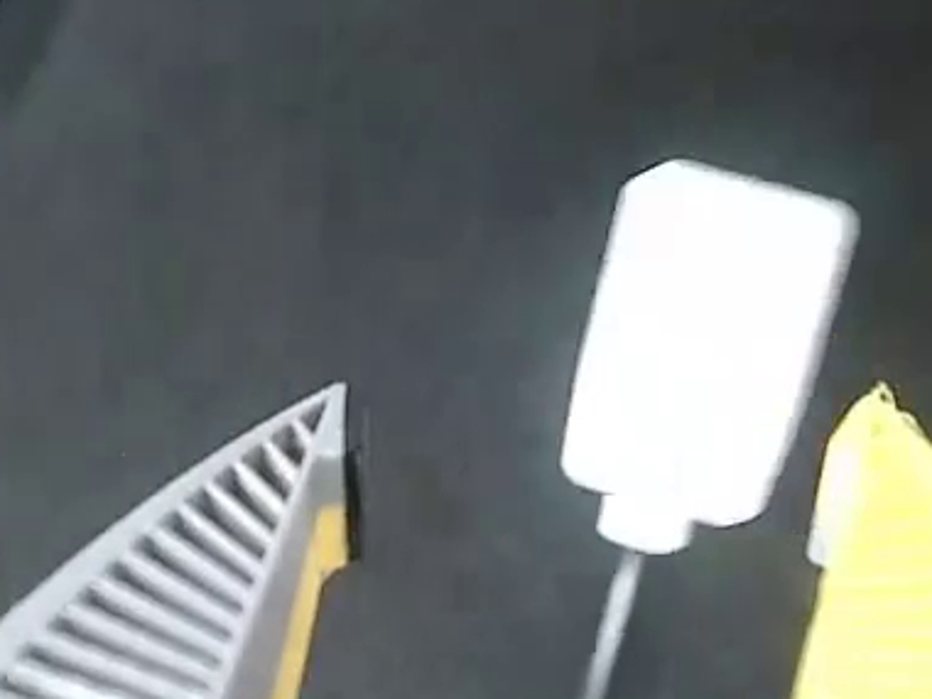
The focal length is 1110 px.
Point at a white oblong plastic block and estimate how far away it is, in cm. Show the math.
Position in the image: (724, 266)
Edges: (648, 550), (747, 178)
Apparent span = √((747 − 648)² + (550 − 178)²) = 385 px
True span ≈ 6.0 cm
Depth = focal length × true span / apparent span = 1110 × 6.0 / 385 = 17.3 cm
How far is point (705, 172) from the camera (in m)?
0.183
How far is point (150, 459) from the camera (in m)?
0.205
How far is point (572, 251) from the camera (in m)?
0.192
